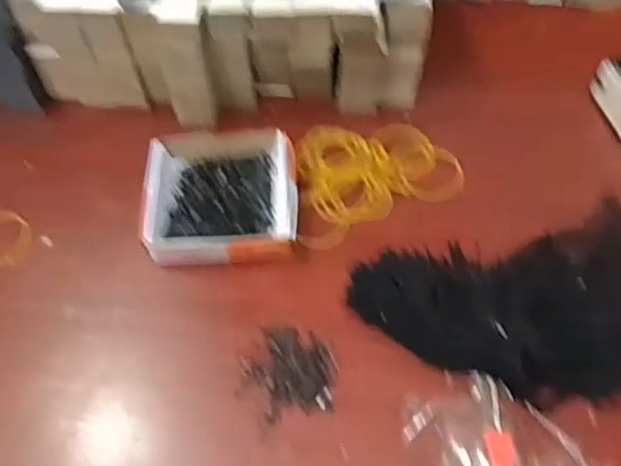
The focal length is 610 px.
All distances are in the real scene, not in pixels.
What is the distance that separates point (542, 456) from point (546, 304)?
9.5cm

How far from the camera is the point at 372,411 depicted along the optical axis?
0.394 metres

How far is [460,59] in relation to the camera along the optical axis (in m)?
0.591

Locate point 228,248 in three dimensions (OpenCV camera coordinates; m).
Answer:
(-0.063, 0.012, 0.456)

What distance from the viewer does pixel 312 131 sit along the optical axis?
53.0cm

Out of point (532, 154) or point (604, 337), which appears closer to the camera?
point (604, 337)

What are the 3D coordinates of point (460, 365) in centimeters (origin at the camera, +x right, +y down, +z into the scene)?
(9.6, 8.6, 39.7)

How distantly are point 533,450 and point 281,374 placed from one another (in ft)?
0.535

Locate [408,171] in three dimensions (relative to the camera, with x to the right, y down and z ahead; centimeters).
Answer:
(7.9, -5.1, 50.0)

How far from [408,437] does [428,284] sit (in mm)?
98

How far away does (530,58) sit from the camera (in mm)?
585

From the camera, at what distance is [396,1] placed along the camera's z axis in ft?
1.520

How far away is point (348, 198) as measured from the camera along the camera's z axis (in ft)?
1.596

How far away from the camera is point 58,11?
0.476m

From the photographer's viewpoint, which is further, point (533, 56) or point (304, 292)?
point (533, 56)

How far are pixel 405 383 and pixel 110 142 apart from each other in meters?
0.323

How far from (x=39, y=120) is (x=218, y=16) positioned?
204mm

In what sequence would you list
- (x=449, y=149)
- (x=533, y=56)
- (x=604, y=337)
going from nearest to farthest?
(x=604, y=337) < (x=449, y=149) < (x=533, y=56)

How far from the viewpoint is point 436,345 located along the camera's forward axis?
0.401 meters

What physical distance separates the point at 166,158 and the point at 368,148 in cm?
16.7

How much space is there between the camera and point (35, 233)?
47.7 centimetres

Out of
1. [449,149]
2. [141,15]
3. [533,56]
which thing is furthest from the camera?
[533,56]

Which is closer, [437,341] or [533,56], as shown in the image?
[437,341]
